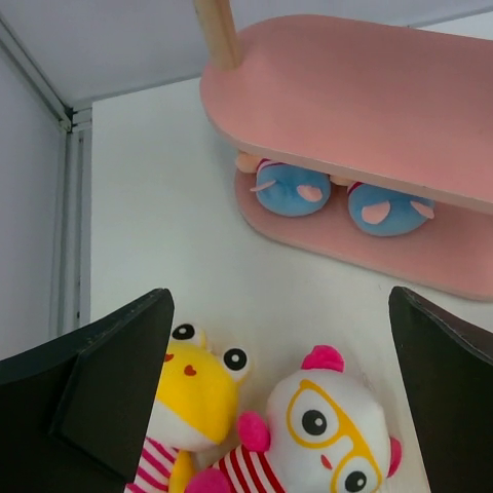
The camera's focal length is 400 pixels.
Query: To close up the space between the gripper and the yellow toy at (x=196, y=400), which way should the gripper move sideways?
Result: Left
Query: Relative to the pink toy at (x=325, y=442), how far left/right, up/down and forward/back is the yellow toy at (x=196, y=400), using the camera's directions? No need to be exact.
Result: 111 mm to the left, 21 mm up, 36 mm forward
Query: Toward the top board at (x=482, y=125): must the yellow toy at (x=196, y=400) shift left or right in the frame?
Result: Right
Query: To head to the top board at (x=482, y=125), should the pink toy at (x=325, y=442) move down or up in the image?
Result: Up
